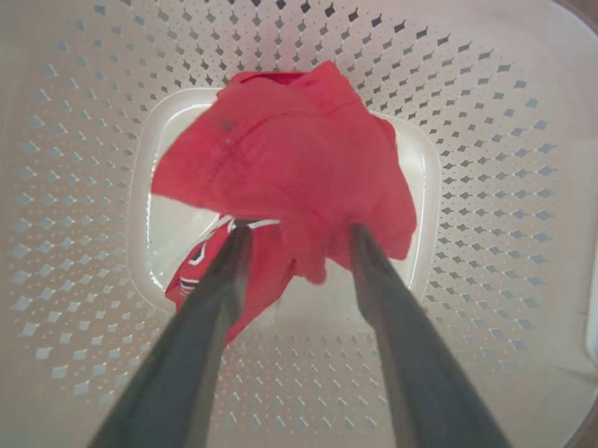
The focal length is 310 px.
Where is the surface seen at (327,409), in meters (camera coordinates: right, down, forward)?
(0.017, 0.111, 0.184)

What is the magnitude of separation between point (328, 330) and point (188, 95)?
0.747 ft

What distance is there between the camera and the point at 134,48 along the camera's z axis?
175 millimetres

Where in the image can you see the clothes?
[291,155]

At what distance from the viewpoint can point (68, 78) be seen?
0.15 m

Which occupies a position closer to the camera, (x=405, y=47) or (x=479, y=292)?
(x=405, y=47)

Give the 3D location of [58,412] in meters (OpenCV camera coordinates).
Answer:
(-0.112, 0.088, 0.142)

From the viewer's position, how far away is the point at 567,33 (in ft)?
0.43

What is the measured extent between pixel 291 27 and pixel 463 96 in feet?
0.39

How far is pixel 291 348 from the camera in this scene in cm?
24.6

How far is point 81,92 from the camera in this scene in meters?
0.17

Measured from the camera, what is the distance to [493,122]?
196 millimetres

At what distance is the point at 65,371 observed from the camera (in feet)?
0.52

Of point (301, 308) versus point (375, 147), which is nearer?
point (375, 147)

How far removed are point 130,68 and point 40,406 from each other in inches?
7.30

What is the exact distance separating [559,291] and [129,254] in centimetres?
28.6

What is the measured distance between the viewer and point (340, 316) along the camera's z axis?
0.28 m

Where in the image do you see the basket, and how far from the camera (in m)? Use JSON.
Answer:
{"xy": [503, 186], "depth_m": 0.206}

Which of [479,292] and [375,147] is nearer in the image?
[375,147]
